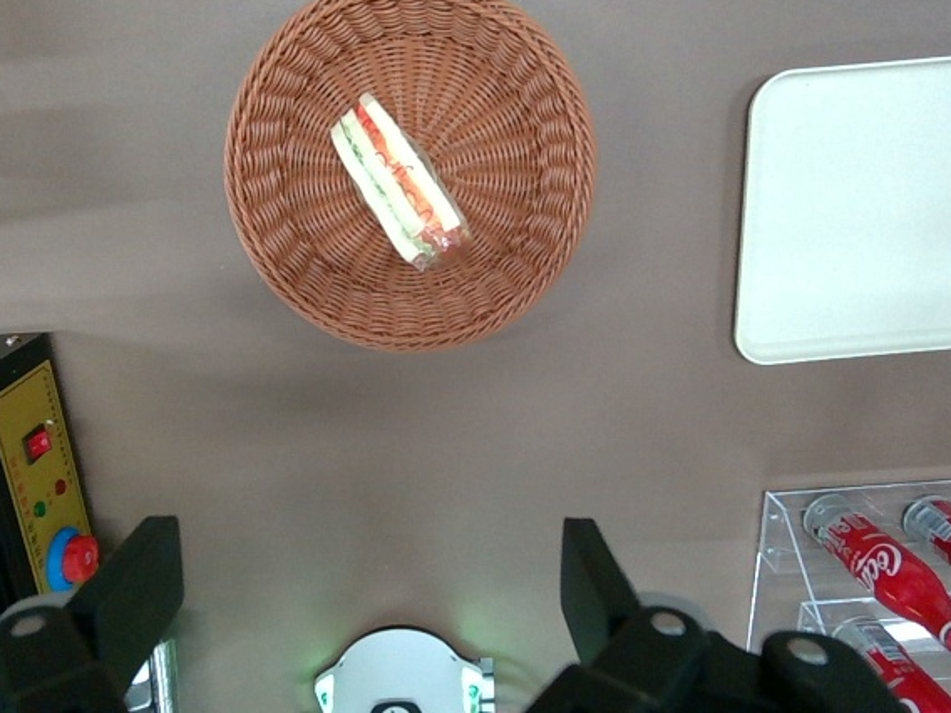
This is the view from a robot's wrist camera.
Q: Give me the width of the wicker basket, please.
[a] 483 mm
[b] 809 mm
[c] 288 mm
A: c
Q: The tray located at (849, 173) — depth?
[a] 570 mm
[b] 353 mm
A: a
